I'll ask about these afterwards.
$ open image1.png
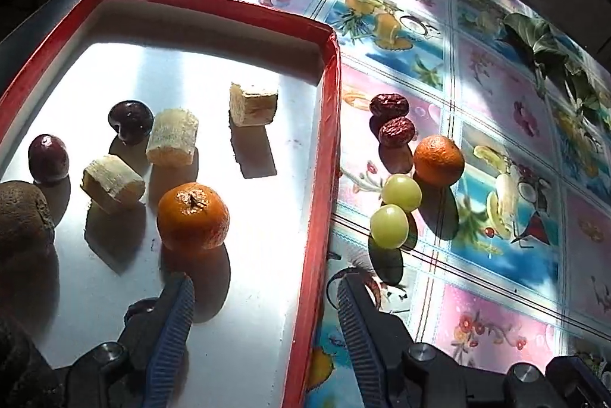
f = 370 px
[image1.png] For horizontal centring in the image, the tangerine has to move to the right.
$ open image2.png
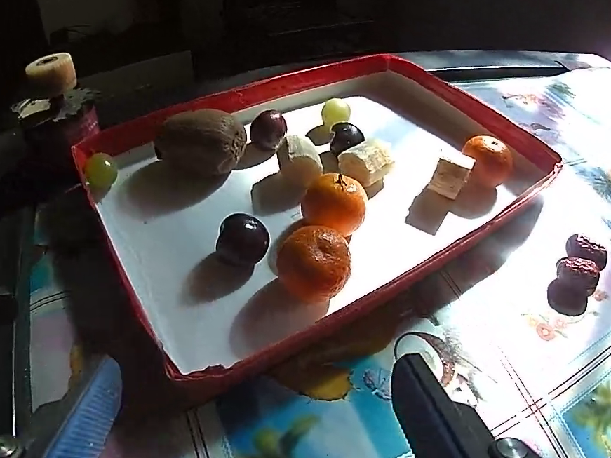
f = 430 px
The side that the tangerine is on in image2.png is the right.
